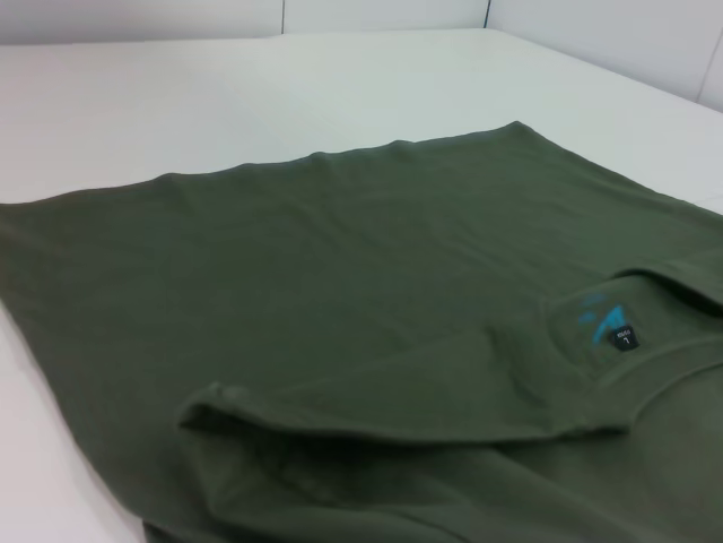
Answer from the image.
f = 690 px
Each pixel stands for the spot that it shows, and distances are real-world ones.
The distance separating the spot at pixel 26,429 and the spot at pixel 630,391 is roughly 29 centimetres.
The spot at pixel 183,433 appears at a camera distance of 28 centimetres.
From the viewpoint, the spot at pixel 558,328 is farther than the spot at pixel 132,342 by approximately 5 centimetres.
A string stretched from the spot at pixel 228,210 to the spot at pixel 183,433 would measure 23 centimetres.
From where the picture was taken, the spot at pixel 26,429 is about 29 centimetres away.
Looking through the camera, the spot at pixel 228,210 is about 49 centimetres away.
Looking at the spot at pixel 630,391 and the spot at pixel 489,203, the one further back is the spot at pixel 489,203.
